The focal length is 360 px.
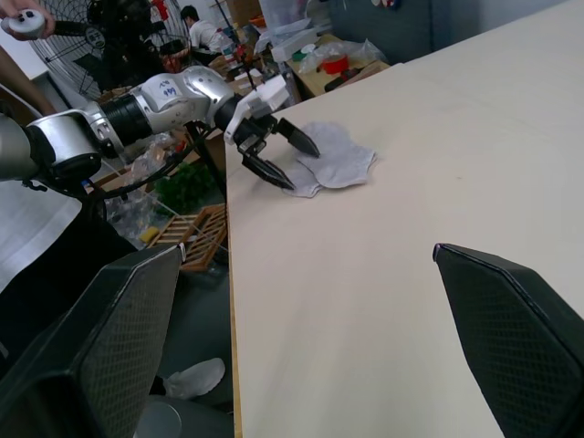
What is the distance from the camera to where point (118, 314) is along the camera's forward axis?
65 mm

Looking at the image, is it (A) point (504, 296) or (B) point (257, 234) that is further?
(B) point (257, 234)

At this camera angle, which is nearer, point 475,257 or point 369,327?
point 475,257

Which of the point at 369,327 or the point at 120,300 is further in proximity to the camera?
the point at 369,327

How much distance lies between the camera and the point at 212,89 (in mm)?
437

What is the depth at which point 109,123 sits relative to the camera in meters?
0.389

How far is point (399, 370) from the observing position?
0.241m

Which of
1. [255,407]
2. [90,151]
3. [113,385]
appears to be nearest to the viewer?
[113,385]

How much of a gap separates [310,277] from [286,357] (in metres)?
0.083

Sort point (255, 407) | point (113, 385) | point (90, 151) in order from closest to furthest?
point (113, 385) < point (255, 407) < point (90, 151)

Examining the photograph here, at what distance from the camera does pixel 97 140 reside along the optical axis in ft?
1.268

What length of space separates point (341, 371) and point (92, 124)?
0.350 m

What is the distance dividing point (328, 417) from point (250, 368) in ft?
0.251

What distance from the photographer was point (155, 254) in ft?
0.277

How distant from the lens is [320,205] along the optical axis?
16.75 inches

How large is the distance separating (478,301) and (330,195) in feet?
1.169

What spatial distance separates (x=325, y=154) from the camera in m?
0.507

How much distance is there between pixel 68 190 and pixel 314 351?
1.024 ft

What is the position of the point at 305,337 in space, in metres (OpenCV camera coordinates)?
(0.011, 0.097, 0.292)

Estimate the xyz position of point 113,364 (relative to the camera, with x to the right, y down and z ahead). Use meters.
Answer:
(-0.031, 0.026, 0.062)

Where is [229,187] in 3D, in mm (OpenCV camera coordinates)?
(-91, -44, 529)

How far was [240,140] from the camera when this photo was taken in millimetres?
437

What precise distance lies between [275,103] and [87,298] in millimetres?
388
